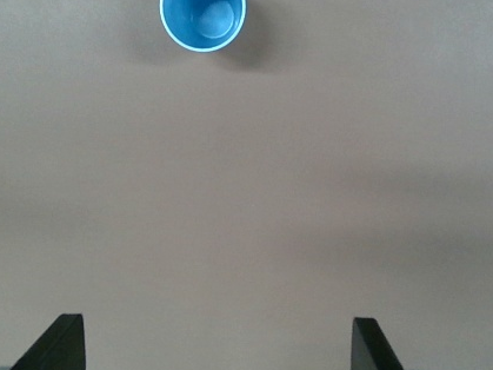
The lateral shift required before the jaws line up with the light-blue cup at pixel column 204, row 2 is 3.9 cm to the left.
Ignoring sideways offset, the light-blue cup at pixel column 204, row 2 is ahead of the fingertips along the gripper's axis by 36.7 cm.
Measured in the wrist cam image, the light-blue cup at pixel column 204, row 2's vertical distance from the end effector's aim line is 19.4 cm up.
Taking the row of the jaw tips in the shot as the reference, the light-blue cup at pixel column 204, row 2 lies above it.
